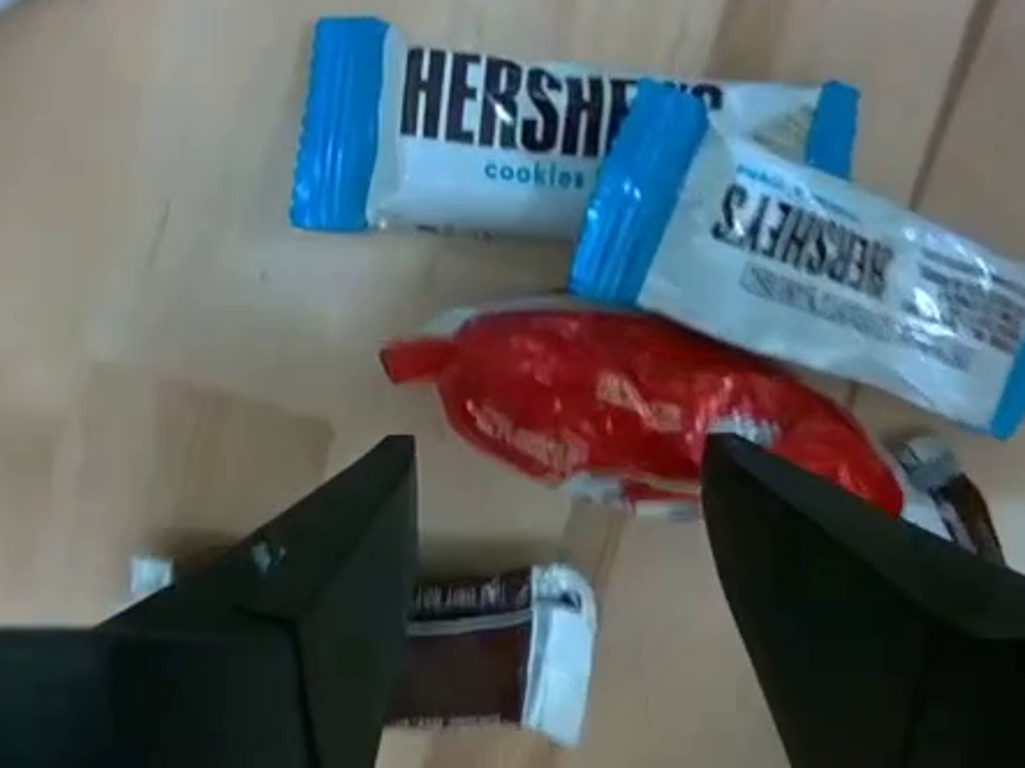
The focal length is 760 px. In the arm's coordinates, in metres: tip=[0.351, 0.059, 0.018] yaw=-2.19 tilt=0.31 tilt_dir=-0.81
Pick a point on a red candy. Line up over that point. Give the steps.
Red candy: pixel (588, 394)
Where the gripper would land: (580, 472)
Offset right in the image ~ 0.001 m
Offset up in the image ~ 0.012 m
Image right, in the arm's axes = (cos(yaw), sin(yaw)) = (cos(-2.19), sin(-2.19)) = (-0.580, -0.814)
Image up, in the arm's axes = (-sin(yaw), cos(yaw)) = (0.814, -0.580)
Move = offset right * image right + offset up * image up = 0.001 * (-0.580, -0.814) + 0.012 * (0.814, -0.580) = (0.009, -0.008) m
Target = tip + move = (0.351, 0.059) + (0.009, -0.008) = (0.360, 0.051) m
Distance to move = sqrt(0.009**2 + (-0.008)**2) = 0.012 m
Lined up to begin with (within 0.02 m)? 0.012 < 0.02, so yes
